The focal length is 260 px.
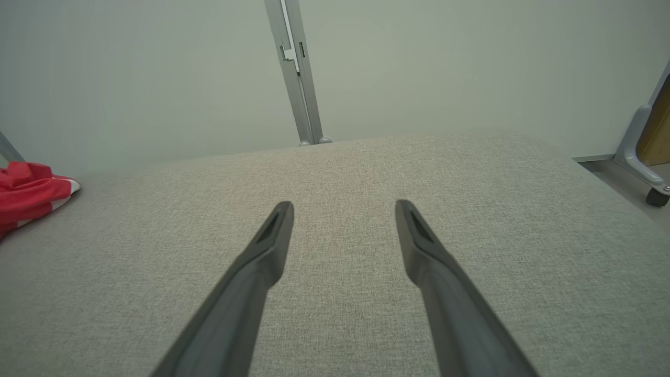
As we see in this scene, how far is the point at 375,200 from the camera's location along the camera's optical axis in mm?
286

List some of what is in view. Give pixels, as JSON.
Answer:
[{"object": "garment", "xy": [29, 197]}, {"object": "frame leg", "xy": [632, 140]}]

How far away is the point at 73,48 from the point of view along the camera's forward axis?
595 mm

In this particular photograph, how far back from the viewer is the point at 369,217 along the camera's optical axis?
265mm

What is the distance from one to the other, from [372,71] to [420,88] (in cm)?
13.3

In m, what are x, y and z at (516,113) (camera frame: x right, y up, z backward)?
(0.503, 0.203, -0.702)

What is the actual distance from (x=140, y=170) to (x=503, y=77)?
83.4 cm

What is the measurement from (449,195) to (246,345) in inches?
10.54

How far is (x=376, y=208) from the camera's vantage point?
0.903ft

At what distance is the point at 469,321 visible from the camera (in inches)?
2.42

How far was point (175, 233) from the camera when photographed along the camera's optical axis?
10.96 inches

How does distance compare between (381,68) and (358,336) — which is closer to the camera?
(358,336)

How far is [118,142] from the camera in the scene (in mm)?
742

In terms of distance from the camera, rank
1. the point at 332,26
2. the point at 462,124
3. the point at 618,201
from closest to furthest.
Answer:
1. the point at 618,201
2. the point at 332,26
3. the point at 462,124

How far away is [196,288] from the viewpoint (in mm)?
219

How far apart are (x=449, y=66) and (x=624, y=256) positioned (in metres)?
0.559

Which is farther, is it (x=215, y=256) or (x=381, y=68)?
(x=381, y=68)

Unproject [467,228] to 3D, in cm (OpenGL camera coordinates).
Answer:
(12.6, -4.0, -24.3)
